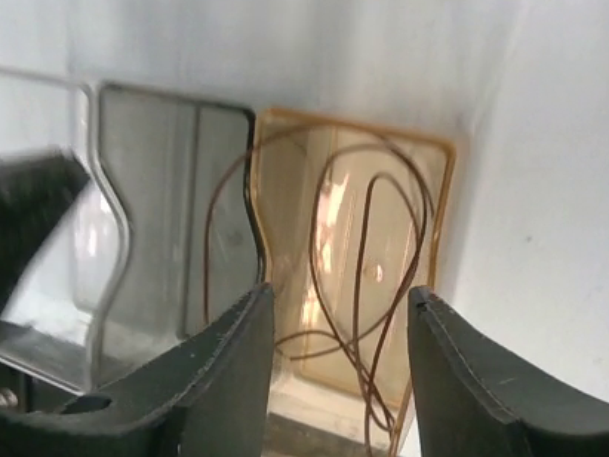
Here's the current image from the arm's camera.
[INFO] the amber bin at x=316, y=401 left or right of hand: Left
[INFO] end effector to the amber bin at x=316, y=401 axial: 52 mm
